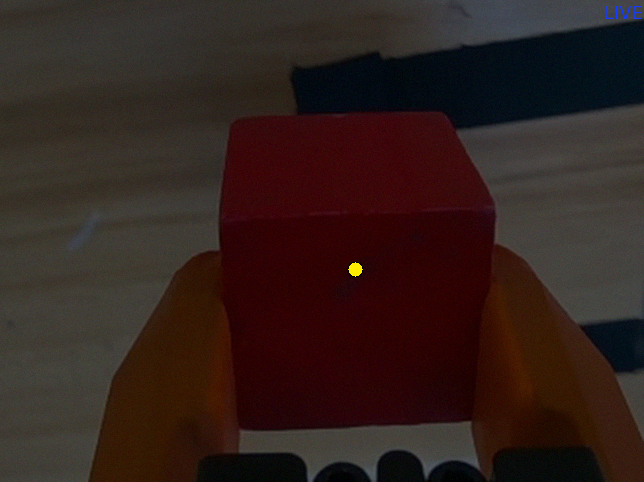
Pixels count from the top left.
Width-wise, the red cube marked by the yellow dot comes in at 3.9 centimetres.
